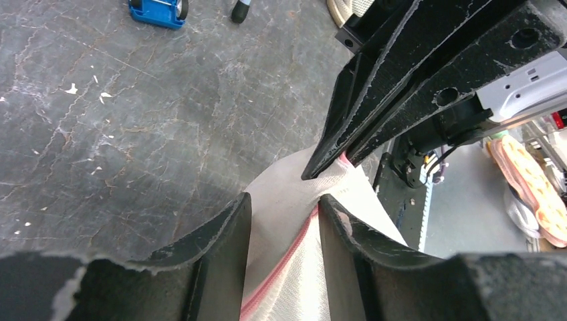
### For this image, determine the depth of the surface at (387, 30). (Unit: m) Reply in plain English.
It's 0.146 meters away.

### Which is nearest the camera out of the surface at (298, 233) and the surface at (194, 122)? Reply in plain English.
The surface at (298, 233) is nearer the lens.

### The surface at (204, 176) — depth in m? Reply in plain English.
Somewhere near 0.297 meters.

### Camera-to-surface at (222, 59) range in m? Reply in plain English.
It's about 0.364 meters away.

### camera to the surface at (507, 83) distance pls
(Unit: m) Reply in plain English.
Roughly 0.400 meters.

